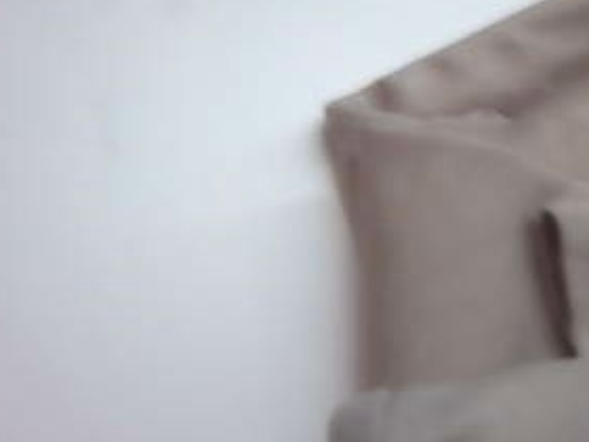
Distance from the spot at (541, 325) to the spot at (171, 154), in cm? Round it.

About 11 cm, straight-line.

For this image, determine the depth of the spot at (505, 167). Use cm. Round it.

25 cm.

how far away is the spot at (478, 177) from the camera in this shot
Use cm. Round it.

I'd say 25 cm.

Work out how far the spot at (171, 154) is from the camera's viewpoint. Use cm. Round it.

27 cm.

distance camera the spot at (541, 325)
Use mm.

237 mm.

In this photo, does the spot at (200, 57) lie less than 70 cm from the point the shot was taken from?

yes

